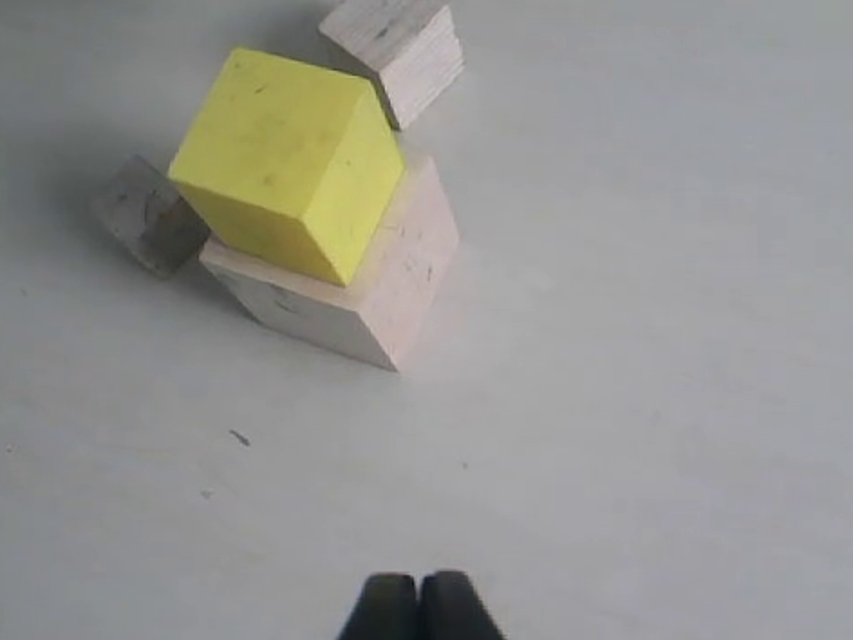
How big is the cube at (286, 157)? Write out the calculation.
Actual size: about 8.2 cm
Opposite edges: (197, 115), (386, 206)
Size in pixels = sqrt((386 - 197)^2 + (206 - 115)^2) = 210 px
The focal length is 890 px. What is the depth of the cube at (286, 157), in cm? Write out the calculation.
Depth = focal length * actual size / size in pixels = 890 * 8.2 / 210 = 34.8 cm
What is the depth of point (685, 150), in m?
0.441
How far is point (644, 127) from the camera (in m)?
0.450
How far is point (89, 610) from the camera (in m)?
0.438
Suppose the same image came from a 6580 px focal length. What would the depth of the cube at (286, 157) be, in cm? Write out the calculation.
Depth = focal length * actual size / size in pixels = 6580 * 8.2 / 210 = 256.9 cm
